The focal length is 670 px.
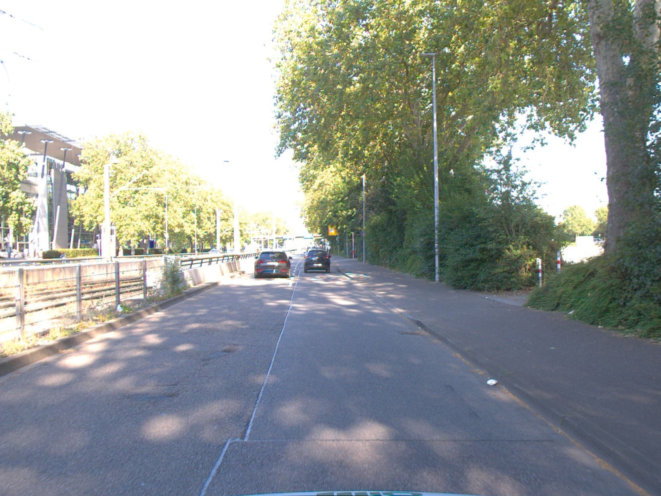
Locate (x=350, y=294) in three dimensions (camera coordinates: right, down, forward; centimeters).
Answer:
(70, 155, 2342)

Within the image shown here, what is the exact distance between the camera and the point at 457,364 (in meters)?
9.18

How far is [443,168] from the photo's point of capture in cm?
2948

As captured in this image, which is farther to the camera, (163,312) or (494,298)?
(494,298)

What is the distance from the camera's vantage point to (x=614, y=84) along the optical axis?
12693 mm

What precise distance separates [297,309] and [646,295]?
908cm

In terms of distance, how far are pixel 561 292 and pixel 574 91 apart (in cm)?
812

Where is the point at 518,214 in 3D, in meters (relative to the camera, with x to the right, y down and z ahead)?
(5.40, -0.91, 19.10)

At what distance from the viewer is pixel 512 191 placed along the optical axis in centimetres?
1936

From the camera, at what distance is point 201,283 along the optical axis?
26.6m

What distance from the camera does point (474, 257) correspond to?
796 inches

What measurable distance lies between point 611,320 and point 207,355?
22.2 feet

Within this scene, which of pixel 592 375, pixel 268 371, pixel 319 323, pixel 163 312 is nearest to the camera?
pixel 592 375

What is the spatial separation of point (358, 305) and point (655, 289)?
9.94 m

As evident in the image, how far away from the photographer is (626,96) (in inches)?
485

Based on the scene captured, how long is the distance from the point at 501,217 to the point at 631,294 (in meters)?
9.55

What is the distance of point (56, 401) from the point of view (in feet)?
22.1

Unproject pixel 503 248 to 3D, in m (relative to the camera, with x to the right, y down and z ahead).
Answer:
(5.15, 0.01, 19.80)

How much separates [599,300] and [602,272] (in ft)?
1.71

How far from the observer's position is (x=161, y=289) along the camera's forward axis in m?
19.6

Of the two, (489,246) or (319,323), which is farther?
(489,246)

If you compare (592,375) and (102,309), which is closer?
(592,375)

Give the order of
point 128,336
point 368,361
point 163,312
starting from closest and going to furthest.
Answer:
point 368,361
point 128,336
point 163,312
